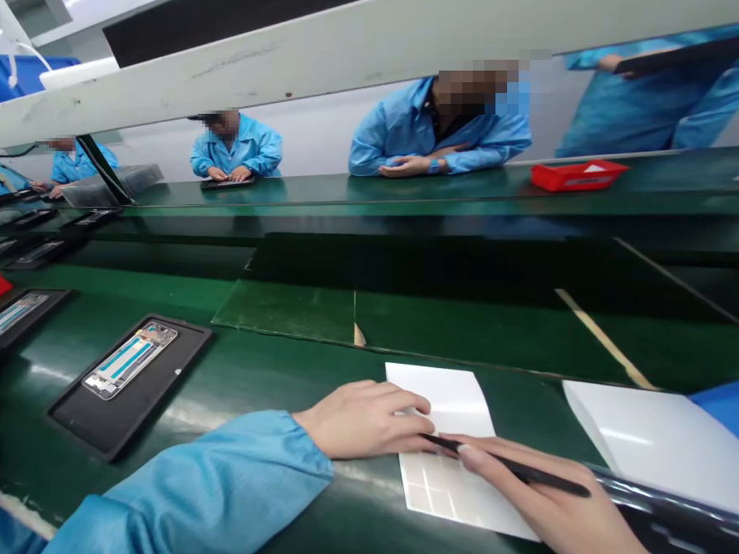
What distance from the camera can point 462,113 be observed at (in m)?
1.062

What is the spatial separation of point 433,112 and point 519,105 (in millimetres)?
228

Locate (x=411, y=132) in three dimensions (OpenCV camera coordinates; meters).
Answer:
(0.128, -0.647, 1.030)

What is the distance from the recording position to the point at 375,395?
1.071ft

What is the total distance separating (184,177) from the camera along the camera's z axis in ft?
4.144

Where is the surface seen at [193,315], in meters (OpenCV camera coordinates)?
(-0.313, 0.101, 0.424)

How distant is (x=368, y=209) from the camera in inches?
50.62

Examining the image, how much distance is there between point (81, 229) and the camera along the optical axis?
2.253 feet

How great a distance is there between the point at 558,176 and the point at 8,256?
174.5 centimetres

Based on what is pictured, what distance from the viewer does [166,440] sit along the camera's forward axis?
0.276 m

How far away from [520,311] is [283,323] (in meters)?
0.373

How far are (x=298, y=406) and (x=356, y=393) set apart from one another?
96 mm

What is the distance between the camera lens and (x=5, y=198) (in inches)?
34.38

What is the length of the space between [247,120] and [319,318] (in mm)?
1270

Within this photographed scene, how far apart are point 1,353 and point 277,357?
1.853ft

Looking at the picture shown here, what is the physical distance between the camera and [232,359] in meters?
0.381

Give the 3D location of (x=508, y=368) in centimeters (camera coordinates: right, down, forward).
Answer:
(16.0, 15.4, 46.7)

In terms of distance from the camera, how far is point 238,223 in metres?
1.386
